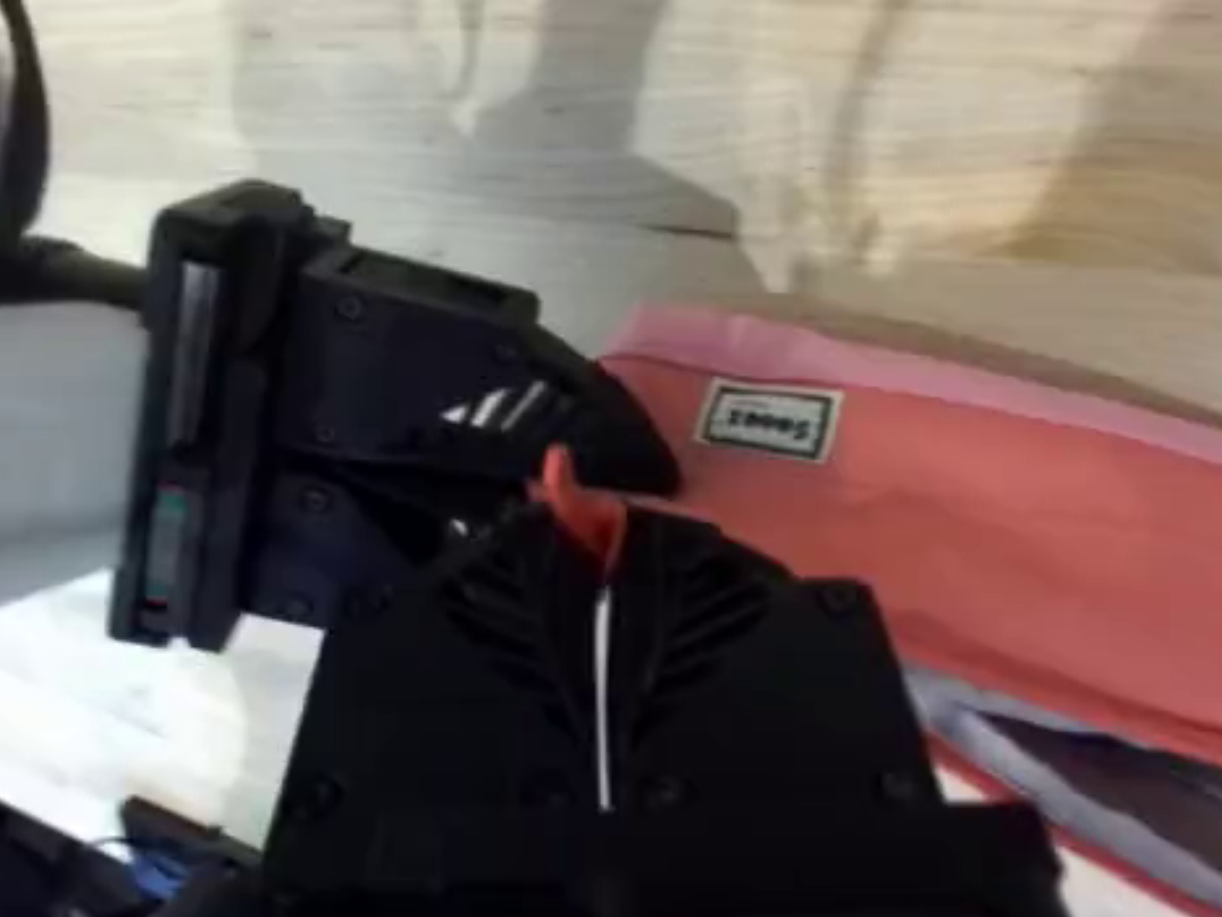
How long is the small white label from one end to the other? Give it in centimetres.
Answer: 3.4
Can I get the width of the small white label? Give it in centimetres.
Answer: 1.8
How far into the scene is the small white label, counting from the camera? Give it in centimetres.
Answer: 25.2
